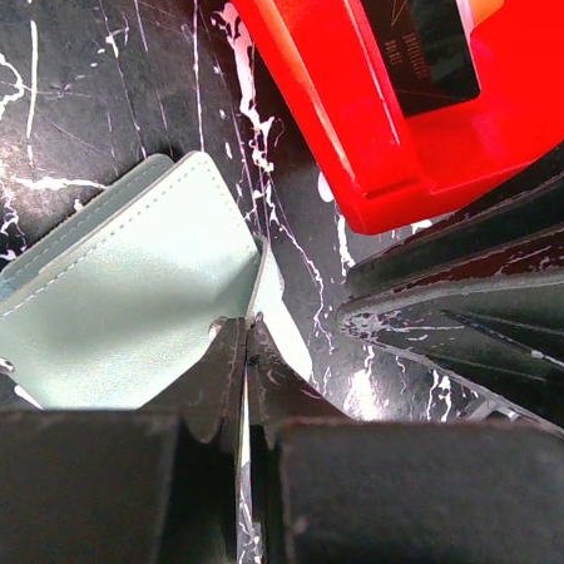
How far would the fingers have to move in a straight line to touch the black card at column 409, row 3? [cm] Tell me briefly. Something like 10.8 cm.
